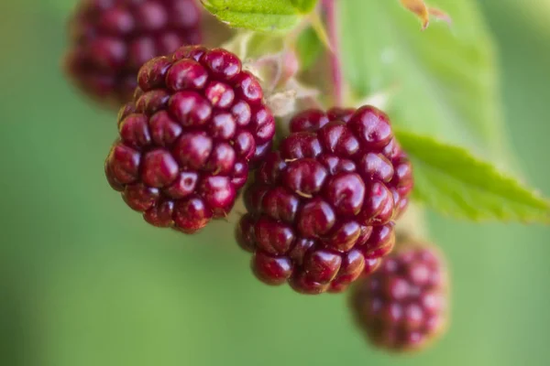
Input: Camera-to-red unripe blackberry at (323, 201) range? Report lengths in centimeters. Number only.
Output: 8.8
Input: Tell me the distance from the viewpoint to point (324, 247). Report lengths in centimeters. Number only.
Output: 8.9
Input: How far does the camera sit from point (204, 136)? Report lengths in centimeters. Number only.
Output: 8.6
